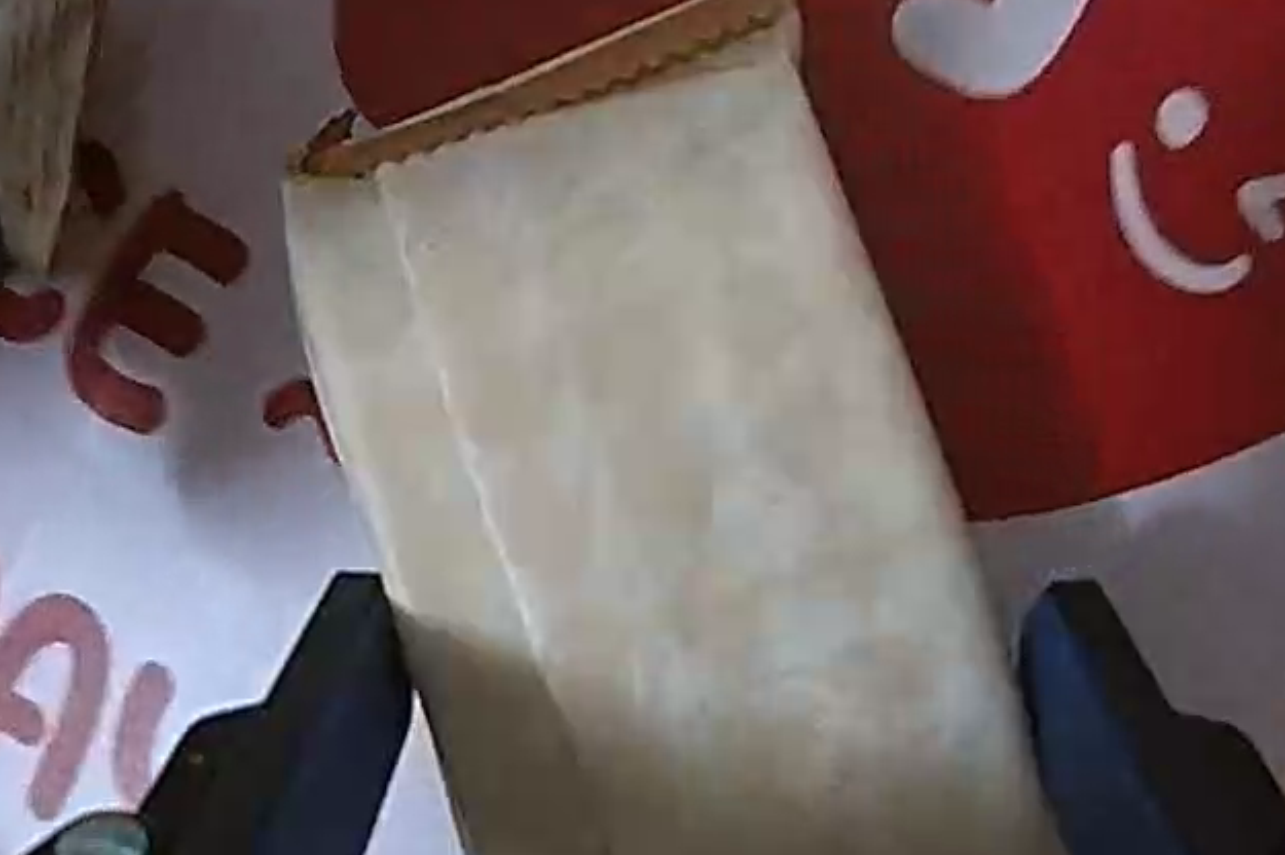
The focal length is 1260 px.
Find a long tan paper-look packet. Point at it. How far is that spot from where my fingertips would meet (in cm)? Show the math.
Where the fingertips would meet: pixel (725, 618), depth ≈ 12.9 cm
Long tan paper-look packet: pixel (706, 642), depth ≈ 10.8 cm
Ahead = object depth - fingertip depth = 10.8 - 12.9 = -2.1 cm
Right of the fingertips ≈ -0.2 cm
Down from the fingertips ≈ -0.4 cm
Distance = sqrt(ahead^2 + right^2 + down^2) = sqrt((-2.1)^2 + (-0.2)^2 + (-0.4)^2) = 2.1 cm
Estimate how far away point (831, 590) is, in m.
0.111
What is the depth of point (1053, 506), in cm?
14.9
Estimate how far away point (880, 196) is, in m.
0.160
